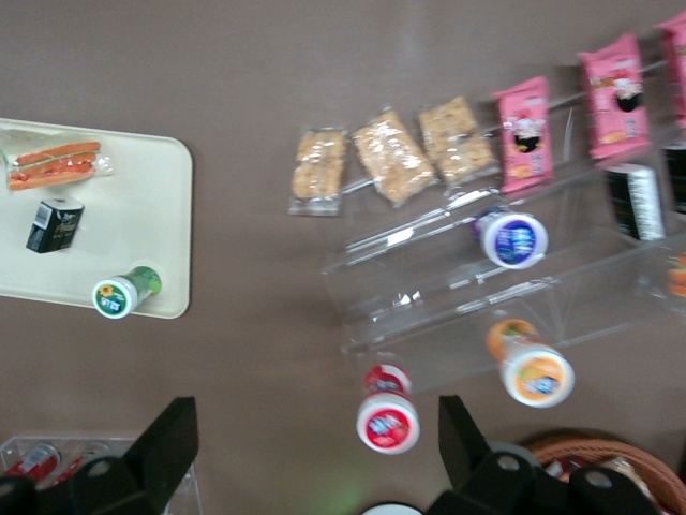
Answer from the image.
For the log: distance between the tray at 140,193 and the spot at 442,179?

approximately 16.7 inches

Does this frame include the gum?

yes

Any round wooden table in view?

no

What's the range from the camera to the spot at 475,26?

approximately 20.1 inches

